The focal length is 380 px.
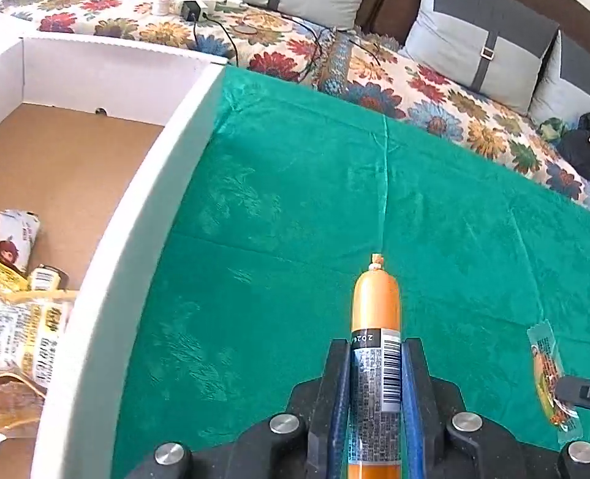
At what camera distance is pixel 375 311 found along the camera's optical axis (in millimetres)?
119

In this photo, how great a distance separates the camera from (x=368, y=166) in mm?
515

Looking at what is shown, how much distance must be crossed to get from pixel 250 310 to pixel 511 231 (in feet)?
1.40

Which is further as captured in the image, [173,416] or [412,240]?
[412,240]

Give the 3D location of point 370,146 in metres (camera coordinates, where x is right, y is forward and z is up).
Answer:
(0.112, 0.556, 0.142)

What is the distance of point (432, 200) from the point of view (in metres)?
0.51

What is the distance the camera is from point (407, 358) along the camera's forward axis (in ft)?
0.34

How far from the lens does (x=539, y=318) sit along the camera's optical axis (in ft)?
1.34

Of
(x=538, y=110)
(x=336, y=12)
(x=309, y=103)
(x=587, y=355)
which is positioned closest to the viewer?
(x=587, y=355)

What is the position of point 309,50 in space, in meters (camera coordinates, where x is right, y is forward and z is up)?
(0.020, 0.947, 0.517)

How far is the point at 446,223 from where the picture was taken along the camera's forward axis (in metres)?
0.48

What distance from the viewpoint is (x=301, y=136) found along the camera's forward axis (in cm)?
52.1

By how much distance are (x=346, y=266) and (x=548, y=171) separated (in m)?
0.94

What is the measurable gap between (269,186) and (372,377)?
350 millimetres

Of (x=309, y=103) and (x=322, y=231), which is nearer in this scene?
(x=322, y=231)

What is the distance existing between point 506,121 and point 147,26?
115.9cm

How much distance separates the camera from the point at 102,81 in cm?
40.1
